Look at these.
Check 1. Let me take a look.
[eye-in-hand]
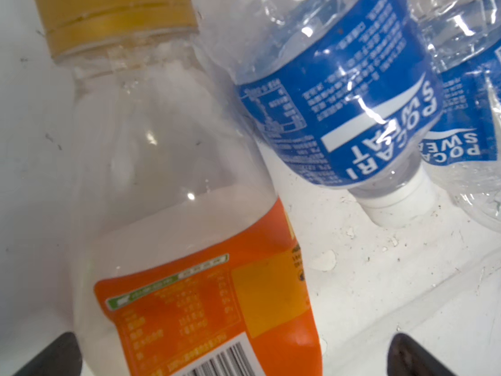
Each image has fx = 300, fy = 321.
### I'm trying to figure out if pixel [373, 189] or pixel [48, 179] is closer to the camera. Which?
Pixel [48, 179] is closest.

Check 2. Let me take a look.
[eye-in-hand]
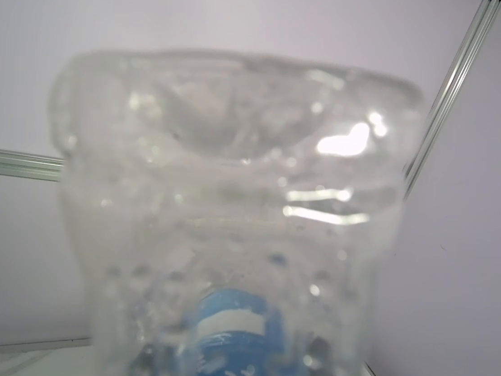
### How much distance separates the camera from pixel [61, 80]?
It's about 47.3 centimeters away.

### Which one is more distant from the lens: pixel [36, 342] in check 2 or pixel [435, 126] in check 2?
My answer is pixel [435, 126] in check 2.

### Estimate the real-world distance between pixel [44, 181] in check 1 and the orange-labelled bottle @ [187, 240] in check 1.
Somewhere around 5.6 centimeters.

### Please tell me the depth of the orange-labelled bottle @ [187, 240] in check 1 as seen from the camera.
Approximately 9.1 centimeters.

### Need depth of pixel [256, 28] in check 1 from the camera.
Looks like 8.5 centimeters.

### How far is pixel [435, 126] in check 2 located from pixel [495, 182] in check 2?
19.8 centimeters or so.

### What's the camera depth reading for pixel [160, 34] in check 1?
Pixel [160, 34] in check 1 sits about 7.6 centimeters away.

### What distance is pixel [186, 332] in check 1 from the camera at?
Depth: 10.6 centimeters.

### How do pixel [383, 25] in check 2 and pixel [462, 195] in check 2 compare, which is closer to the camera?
Pixel [383, 25] in check 2 is closer.

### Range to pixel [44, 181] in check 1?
I'd estimate 10.2 centimeters.

